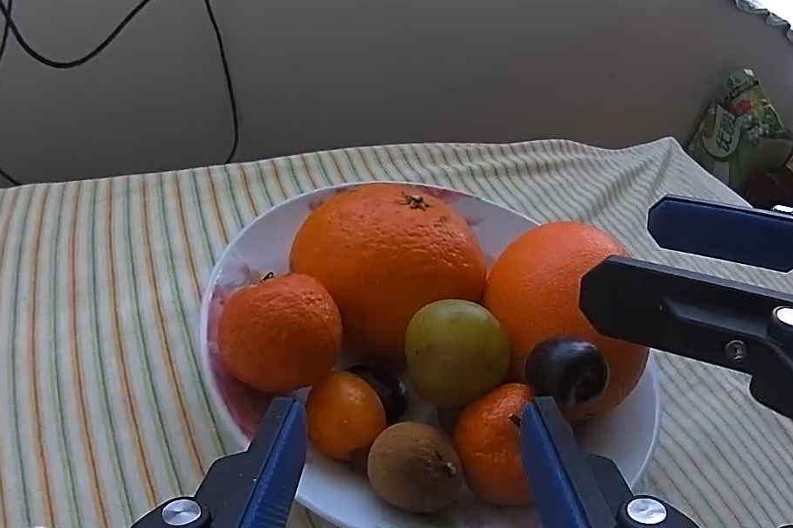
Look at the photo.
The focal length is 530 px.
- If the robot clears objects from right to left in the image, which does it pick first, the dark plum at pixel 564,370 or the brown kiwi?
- the dark plum
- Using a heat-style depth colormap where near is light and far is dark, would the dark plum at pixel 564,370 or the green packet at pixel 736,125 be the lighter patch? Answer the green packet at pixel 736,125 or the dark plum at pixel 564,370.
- the dark plum
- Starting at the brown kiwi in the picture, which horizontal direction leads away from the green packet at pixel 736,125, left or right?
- left
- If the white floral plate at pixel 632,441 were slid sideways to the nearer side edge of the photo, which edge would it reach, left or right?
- right
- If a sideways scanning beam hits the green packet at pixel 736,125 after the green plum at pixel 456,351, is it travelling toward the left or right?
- right
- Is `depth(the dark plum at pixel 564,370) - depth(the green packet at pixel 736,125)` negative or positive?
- negative
